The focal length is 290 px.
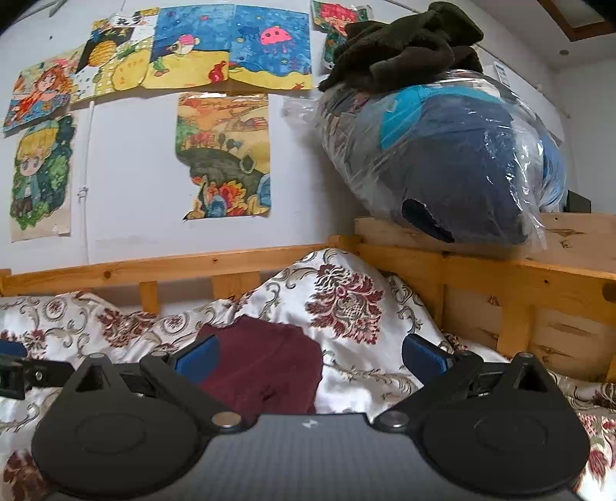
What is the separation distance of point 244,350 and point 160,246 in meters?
0.407

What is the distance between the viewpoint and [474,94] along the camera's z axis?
35.2cm

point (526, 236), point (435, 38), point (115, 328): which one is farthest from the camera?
point (115, 328)

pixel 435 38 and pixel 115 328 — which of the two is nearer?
pixel 435 38

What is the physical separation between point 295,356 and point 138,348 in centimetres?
32.7

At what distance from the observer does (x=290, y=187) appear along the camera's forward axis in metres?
0.764

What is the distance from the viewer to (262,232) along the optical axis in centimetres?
75.2

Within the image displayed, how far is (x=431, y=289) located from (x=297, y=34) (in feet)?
2.825

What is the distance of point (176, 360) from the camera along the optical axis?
8.8 cm

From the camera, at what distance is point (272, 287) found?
1.993ft

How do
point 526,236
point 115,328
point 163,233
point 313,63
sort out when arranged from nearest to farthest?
point 526,236, point 115,328, point 163,233, point 313,63

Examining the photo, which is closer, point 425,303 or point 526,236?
point 526,236

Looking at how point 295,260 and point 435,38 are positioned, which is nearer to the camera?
point 435,38

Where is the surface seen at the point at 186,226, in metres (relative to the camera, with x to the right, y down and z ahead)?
(-0.324, -0.108, 0.682)

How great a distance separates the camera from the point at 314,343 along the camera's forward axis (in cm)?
40.5

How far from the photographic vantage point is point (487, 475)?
0.034 metres

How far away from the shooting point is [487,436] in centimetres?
4.4

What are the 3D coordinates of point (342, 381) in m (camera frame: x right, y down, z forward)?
(0.043, 0.159, 0.379)

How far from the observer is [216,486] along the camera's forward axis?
3.6cm

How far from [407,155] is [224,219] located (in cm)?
49.3

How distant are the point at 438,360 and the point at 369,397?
0.901ft

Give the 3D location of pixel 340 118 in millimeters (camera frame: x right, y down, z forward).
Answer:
(61, -326, 560)

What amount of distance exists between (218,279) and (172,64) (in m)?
0.637
